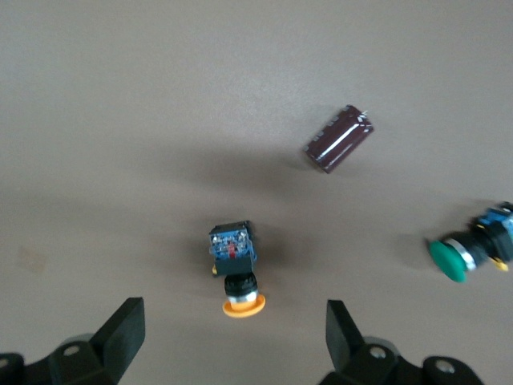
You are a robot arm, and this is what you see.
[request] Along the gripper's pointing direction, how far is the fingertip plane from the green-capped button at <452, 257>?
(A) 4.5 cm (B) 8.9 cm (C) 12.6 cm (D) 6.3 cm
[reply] (B)
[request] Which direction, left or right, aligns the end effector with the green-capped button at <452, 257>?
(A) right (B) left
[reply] (A)
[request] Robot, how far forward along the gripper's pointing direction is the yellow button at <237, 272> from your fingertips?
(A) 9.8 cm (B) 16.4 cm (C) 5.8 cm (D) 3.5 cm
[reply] (A)
